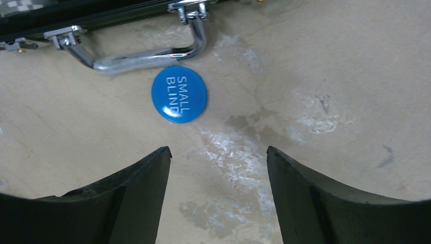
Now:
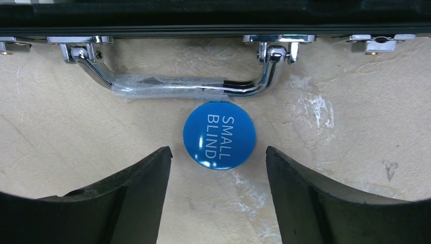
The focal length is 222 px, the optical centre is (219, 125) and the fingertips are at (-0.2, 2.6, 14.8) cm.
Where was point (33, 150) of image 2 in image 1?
[50, 130]
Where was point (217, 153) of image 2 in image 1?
[179, 108]
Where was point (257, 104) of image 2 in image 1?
[203, 64]
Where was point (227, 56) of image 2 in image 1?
[173, 30]
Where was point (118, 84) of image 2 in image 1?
[98, 64]
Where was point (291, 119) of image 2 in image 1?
[231, 71]
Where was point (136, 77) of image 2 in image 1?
[110, 57]
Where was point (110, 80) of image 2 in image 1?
[91, 61]
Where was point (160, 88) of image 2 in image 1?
[127, 62]
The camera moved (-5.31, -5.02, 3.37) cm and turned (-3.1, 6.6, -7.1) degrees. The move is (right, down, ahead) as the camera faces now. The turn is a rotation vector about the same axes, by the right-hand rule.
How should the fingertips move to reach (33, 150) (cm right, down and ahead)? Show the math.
Same point in image 1: (50, 130)
Lens distortion: small
Corrected for the turn = (50, 130) rotated by (3.1, -6.6, 7.1) degrees = (7, 93)
Disparity in y = 93 - 150 = -57 px
Pixels from centre = 93 - 125 = -32 px
Depth = (focal length × move down - pixels from centre × move ahead) / disparity = (222 × (-5.02) - (-32) × 3.37) / (-57) = (-1114.44 - (-107.84)) / (-57) = -1006.6 / (-57) = 17.7 cm
Right of the camera ≈ -15.2 cm
Down from the camera ≈ 2.1 cm
Offset = (right, down, depth) - fingertips = (-15.2, 2.1, 17.7) - (-0.2, 2.6, 14.8) = (-15.0, -0.5, 2.9) cm
Between the fingers? no
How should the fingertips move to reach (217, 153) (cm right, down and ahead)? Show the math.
Same point in image 1: (179, 108)
Lens distortion: small
Corrected for the turn = (179, 108) rotated by (3.1, -6.6, 7.1) degrees = (155, 89)
Disparity in y = 89 - 153 = -64 px
Pixels from centre = 89 - 125 = -36 px
Depth = (focal length × move down - pixels from centre × move ahead) / disparity = (222 × (-5.02) - (-36) × 3.37) / (-64) = (-1114.44 - (-121.32)) / (-64) = -993.12 / (-64) = 15.5 cm
Right of the camera = (x - centre x) × depth / focal length = (217 - 219) × 15.5 / 222 = -0.1 cm
Down from the camera = (y - centre y) × depth / focal length = (153 - 125) × 15.5 / 222 = 2.0 cm
Offset = (right, down, depth) - fingertips = (-0.1, 2.0, 15.5) - (-0.2, 2.6, 14.8) = (0.1, -0.6, 0.7) cm
Between the fingers? maybe
